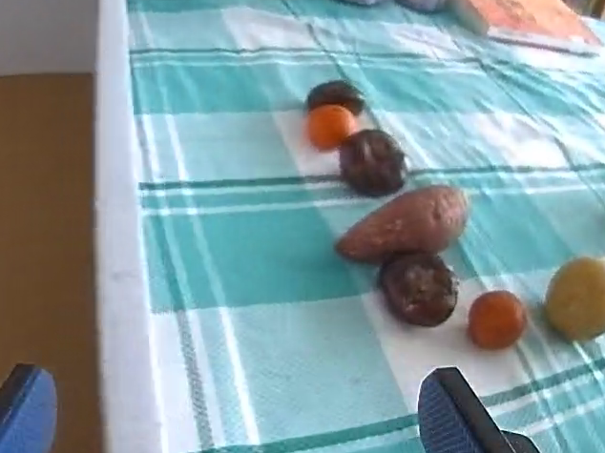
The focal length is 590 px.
Zoomed in at the top of this image and scrolling down, which of the yellow fruit at (582, 303) or the sweet potato comes into view first?
the sweet potato
Suppose a toss meant for the book hit the sweet potato instead. Did it go wide to the right or left of the target, as seen by the camera?
left
A helper must lay a rope straight from the camera to one object. Which requires the shortest rope, the book or the sweet potato?
the sweet potato
Which way must the camera pan, left or right, for the yellow fruit at (582, 303) to leave the frame without ever passing the middle?
left
